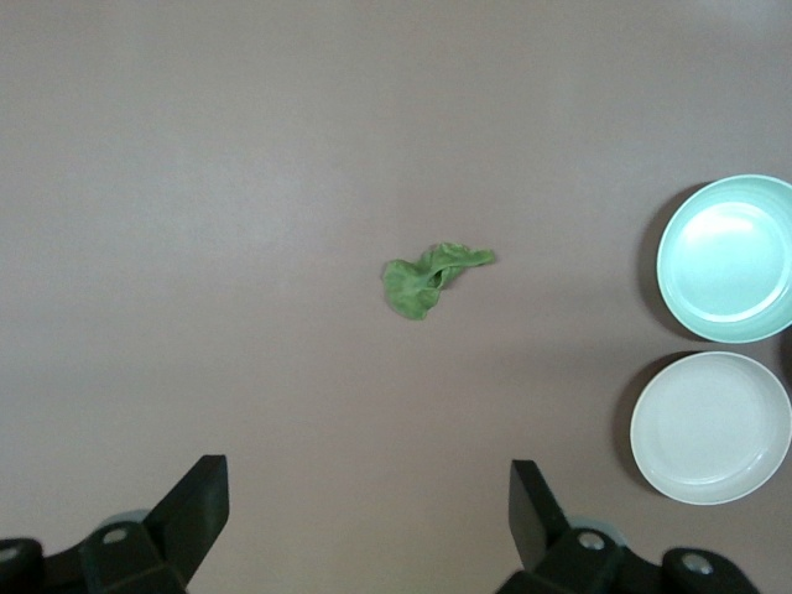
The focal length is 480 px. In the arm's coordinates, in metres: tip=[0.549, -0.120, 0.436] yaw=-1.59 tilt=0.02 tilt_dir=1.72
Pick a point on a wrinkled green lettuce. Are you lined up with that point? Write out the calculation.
Wrinkled green lettuce: pixel (413, 284)
Going straight down, the gripper lands at: (400, 319)
Offset right in the image ~ 0.017 m
Offset up in the image ~ 0.044 m
Image right, in the arm's axes = (cos(yaw), sin(yaw)) = (cos(-1.59), sin(-1.59)) = (-0.019, -1.000)
Image up, in the arm's axes = (-sin(yaw), cos(yaw)) = (1.000, -0.019)
Move = offset right * image right + offset up * image up = 0.017 * (-0.019, -1.000) + 0.044 * (1.000, -0.019) = (0.044, -0.018) m
Target = tip + move = (0.549, -0.120) + (0.044, -0.018) = (0.593, -0.138) m
Distance to move = sqrt(0.044**2 + (-0.018)**2) = 0.048 m
Lined up (within 0.02 m)? 0.048 >= 0.02, so no
